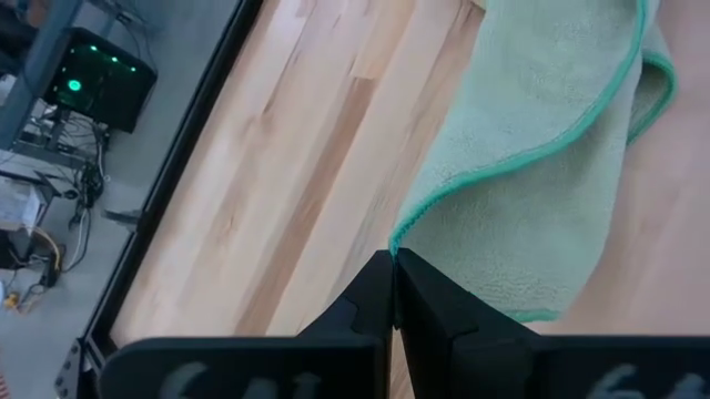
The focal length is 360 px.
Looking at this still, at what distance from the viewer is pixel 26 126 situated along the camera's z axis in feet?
7.66

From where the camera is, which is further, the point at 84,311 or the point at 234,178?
the point at 84,311

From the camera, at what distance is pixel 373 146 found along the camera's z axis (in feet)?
0.98

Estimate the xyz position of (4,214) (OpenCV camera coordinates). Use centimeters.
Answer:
(-259.3, 8.2, 261.2)

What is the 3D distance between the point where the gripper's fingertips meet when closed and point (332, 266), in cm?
18.5

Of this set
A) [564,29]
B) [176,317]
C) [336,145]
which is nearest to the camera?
[564,29]

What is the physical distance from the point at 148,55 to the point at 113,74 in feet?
1.38

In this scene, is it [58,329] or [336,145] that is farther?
[58,329]

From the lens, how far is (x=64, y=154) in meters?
2.50

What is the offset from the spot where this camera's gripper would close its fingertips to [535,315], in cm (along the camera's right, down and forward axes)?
(5.4, 2.2, 2.0)

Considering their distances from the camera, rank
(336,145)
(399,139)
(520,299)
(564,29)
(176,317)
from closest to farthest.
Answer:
(520,299), (564,29), (399,139), (336,145), (176,317)

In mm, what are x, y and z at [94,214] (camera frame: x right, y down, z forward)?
(-1787, 76, 2413)

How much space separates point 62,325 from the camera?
2.30 meters

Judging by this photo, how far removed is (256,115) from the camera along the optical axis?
15.35 inches

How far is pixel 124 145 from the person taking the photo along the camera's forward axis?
7.954 feet

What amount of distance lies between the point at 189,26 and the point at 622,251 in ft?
9.21

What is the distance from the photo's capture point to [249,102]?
15.89 inches

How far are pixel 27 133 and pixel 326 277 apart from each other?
305.9cm

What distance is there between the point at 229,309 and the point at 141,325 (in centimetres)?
14.6

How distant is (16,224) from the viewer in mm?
2639

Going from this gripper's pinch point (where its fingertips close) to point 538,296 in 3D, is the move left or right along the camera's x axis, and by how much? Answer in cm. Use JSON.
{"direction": "right", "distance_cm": 5.6}

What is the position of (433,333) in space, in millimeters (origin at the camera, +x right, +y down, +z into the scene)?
(14, 24, 67)

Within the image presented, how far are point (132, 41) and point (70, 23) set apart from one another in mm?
488

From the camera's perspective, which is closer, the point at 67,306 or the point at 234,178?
the point at 234,178

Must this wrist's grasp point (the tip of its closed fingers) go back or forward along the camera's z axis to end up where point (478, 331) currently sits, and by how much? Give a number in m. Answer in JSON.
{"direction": "back", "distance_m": 0.051}

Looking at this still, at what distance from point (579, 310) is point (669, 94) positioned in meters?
0.13

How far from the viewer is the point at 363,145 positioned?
0.998ft
